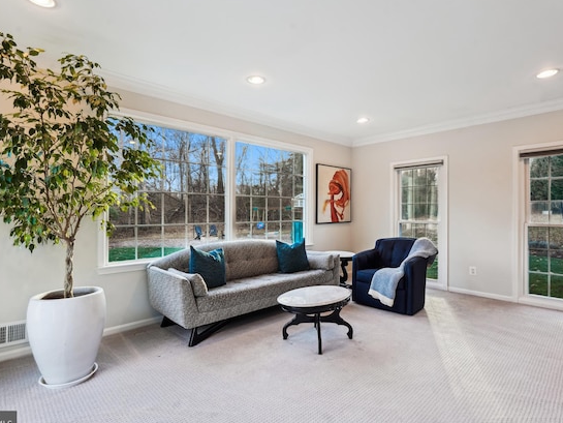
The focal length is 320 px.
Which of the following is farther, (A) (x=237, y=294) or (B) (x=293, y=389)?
(A) (x=237, y=294)

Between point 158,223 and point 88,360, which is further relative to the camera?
point 158,223

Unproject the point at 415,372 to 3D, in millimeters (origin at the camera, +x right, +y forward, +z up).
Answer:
(1004, 2386, -1207)

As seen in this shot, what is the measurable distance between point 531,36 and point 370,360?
9.19 feet

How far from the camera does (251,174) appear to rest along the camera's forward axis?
4.48 meters

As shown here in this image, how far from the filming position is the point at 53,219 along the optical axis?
7.87 feet

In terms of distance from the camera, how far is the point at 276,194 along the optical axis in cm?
483

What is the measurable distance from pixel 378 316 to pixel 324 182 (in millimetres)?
2498

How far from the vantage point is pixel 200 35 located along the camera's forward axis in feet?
7.97

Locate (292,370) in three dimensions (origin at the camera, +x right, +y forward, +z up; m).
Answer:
(0.09, 2.41, -1.21)

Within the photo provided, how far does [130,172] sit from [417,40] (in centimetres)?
249

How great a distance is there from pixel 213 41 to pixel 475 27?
1.96 metres

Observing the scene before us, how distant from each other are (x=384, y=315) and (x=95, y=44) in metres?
3.89

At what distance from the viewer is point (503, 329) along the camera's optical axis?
3.27m

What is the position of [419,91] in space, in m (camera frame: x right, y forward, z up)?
(1.54, 3.58, 1.34)

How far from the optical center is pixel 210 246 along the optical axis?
3.68 m

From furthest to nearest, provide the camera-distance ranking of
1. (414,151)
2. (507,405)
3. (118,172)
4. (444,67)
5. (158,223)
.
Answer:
(414,151) → (158,223) → (444,67) → (118,172) → (507,405)

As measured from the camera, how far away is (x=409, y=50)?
8.70ft

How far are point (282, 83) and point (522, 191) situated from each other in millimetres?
3415

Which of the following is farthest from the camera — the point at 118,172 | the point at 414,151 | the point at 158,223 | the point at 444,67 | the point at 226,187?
the point at 414,151

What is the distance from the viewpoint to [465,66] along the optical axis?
2.95 metres

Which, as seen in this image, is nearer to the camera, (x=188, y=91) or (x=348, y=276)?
(x=188, y=91)

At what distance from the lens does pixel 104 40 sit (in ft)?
8.19
